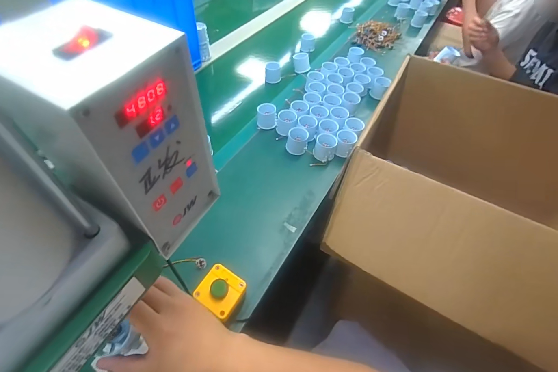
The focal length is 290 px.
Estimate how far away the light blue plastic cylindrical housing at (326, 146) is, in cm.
75.0
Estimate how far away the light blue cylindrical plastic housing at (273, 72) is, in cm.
101.9
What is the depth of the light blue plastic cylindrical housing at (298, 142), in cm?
76.0
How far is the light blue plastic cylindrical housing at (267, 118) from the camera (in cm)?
81.6
